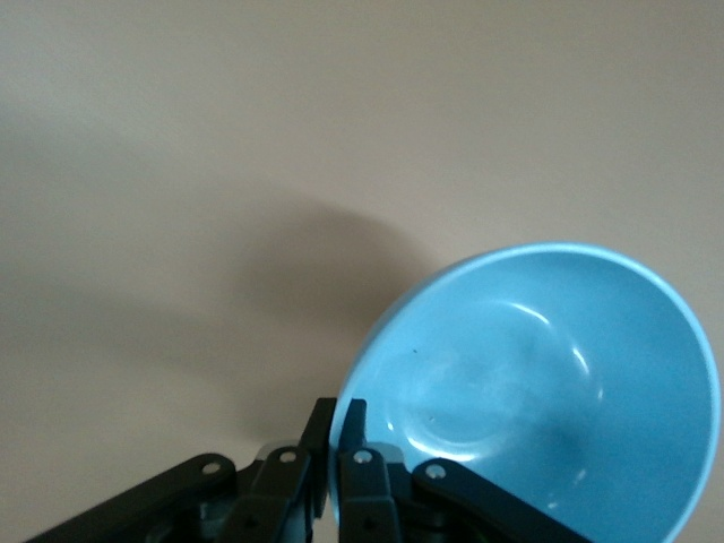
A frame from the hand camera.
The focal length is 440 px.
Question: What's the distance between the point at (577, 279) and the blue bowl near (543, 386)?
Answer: 51 mm

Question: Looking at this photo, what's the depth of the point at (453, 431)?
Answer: 187 mm

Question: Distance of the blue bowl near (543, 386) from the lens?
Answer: 186 mm

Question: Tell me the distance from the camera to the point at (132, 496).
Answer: 100 mm

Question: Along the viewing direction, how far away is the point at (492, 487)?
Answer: 105 mm

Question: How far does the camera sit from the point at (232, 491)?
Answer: 108 mm

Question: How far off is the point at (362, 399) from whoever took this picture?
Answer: 162 mm

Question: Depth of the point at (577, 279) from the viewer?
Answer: 163 mm

